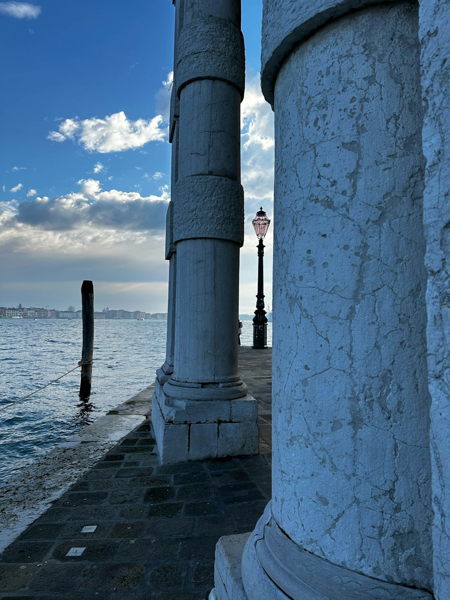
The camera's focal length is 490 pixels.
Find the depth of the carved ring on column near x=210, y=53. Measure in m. Approx. 4.675 metres
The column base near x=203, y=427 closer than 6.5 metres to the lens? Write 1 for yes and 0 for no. 1
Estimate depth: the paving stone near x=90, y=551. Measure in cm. Approx. 313.6 centimetres
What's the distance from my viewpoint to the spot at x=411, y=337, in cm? Approx. 202.1 centimetres
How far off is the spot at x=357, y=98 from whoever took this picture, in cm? Approx. 210.5 centimetres
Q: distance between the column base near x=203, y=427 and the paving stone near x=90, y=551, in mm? Approx. 1564 millimetres
